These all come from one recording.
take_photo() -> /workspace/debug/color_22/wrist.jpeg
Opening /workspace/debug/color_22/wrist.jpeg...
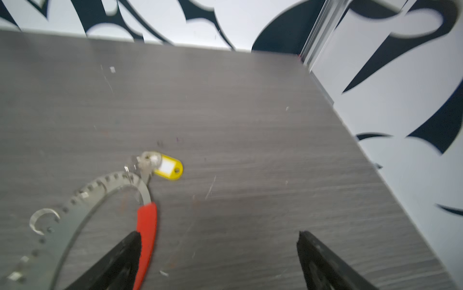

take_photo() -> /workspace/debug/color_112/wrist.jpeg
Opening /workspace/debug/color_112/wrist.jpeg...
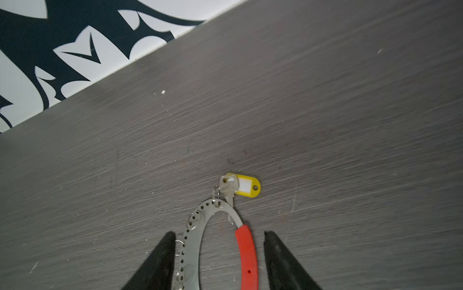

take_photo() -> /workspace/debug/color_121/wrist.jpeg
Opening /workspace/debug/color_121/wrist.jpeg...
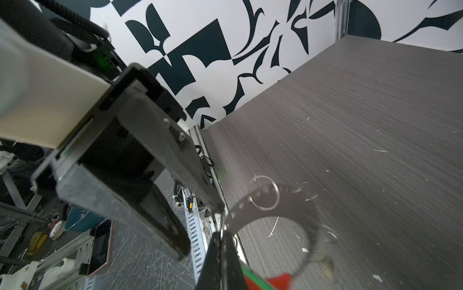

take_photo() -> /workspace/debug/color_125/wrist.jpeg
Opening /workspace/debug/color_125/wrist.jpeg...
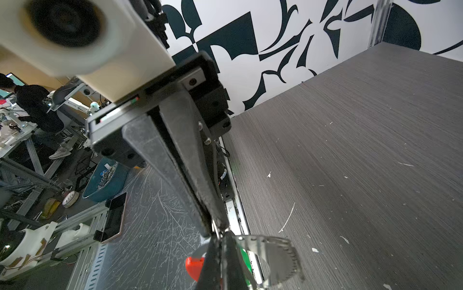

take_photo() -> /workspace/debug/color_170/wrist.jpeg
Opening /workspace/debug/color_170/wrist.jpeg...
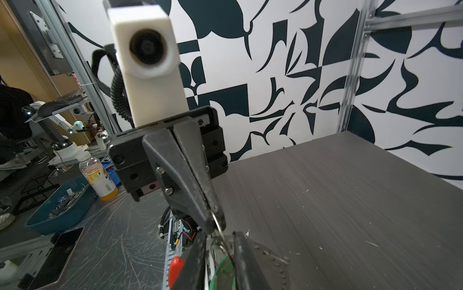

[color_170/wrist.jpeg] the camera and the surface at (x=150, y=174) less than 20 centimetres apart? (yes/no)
Yes.
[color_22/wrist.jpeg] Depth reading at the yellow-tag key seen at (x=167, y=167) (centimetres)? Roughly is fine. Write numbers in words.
Nineteen centimetres.
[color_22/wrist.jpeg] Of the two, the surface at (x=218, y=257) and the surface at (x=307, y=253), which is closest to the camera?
The surface at (x=307, y=253).
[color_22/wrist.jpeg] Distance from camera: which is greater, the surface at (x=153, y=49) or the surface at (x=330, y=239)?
The surface at (x=153, y=49).
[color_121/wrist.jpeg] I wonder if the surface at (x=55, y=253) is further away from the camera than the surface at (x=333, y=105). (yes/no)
Yes.
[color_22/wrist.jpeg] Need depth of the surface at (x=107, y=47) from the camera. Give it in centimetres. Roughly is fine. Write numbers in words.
Thirty-three centimetres.
